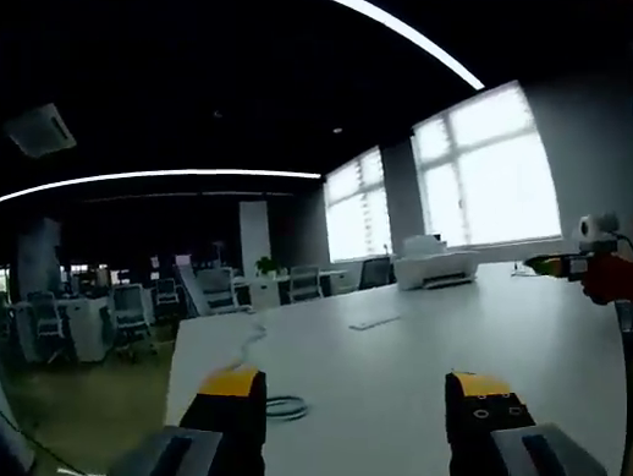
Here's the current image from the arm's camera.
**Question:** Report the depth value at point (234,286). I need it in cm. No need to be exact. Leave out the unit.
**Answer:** 300

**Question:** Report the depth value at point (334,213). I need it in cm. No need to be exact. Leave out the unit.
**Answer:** 480

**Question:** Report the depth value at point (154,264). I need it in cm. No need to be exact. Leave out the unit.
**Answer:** 457

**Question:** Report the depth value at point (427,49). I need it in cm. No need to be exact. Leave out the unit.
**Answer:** 158

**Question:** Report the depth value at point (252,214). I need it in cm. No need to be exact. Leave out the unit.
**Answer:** 572

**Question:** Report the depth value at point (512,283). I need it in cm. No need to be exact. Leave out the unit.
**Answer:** 82

